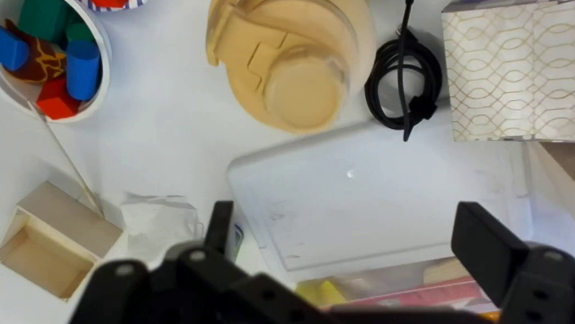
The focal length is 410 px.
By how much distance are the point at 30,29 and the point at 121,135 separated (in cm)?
16.4

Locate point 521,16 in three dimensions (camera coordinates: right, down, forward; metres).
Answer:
(0.158, -0.098, 0.287)

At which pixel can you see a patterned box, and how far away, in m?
(534, 69), 0.299 m

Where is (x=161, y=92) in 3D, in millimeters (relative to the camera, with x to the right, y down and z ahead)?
(-151, -82, 480)

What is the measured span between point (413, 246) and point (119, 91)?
0.419 meters

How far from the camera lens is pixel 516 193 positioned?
0.484 metres

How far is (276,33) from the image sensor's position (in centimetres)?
20.8

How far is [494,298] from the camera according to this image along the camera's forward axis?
0.447 feet

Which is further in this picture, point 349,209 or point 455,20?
point 349,209

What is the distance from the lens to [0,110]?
0.519m

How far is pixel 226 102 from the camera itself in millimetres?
477

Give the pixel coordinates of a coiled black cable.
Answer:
(404, 80)

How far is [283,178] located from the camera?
511 millimetres

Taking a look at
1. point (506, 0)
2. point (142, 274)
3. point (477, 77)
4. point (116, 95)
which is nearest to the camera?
point (142, 274)

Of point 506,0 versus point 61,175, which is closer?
point 506,0

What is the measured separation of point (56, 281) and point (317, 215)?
42.1cm

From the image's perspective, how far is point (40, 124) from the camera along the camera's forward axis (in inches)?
20.60

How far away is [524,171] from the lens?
46.9 cm

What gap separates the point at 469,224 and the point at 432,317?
6.5 centimetres
